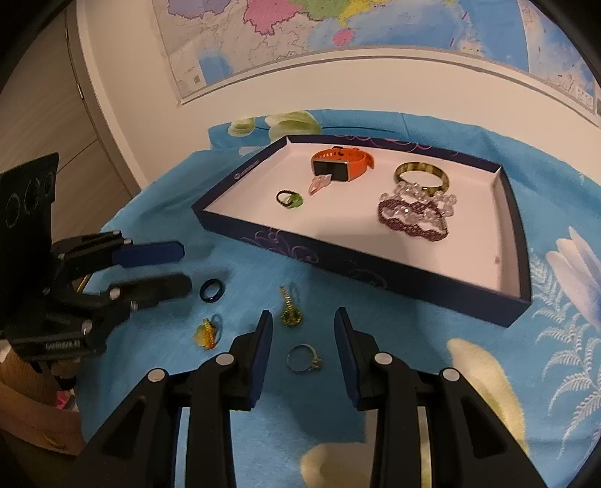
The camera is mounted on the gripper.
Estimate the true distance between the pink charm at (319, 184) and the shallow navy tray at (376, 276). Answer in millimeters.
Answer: 135
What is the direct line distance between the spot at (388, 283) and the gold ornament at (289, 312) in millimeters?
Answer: 66
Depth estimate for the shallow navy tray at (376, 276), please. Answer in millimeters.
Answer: 140
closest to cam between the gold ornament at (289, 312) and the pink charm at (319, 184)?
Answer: gold ornament
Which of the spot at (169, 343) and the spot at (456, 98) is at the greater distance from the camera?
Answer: spot at (456, 98)
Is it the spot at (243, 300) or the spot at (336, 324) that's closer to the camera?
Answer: spot at (336, 324)
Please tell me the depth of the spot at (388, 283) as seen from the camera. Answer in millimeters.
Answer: 139
